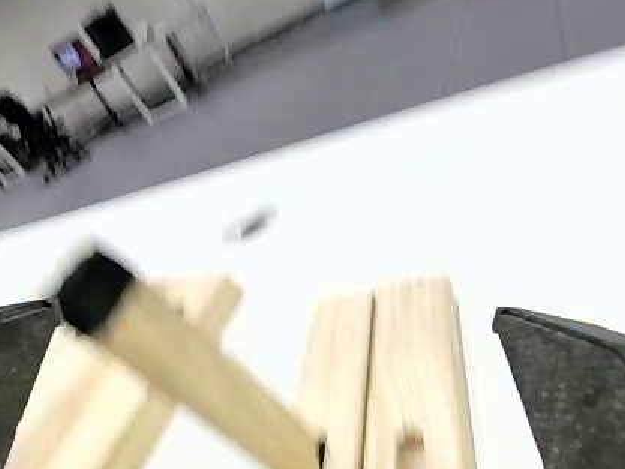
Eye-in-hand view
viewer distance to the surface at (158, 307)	12.8 cm
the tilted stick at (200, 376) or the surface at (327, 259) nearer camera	the tilted stick at (200, 376)
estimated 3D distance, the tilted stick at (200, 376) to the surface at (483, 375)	12.6 cm
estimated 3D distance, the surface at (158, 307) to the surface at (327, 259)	20.0 cm
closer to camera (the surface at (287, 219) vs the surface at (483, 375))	the surface at (483, 375)
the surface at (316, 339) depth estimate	24.3 cm
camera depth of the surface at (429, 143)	38.8 cm
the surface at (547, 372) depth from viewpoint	8.0 cm
